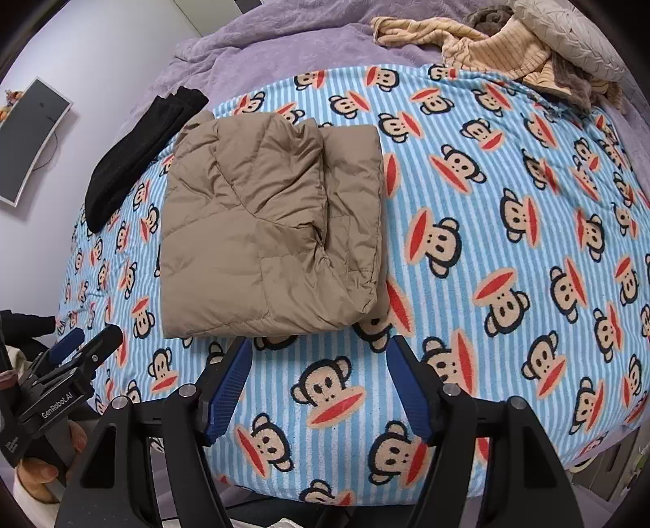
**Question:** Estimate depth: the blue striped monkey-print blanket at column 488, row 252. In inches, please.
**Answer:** 10.2 inches

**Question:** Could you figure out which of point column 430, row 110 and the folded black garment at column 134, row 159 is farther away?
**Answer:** the folded black garment at column 134, row 159

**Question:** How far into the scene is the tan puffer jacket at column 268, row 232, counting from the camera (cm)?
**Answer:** 23.1 centimeters

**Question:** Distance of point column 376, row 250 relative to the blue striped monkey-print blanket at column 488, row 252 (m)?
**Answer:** 0.164 meters

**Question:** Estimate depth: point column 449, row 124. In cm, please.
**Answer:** 32.2 centimeters

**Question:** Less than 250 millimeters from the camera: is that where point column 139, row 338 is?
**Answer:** no

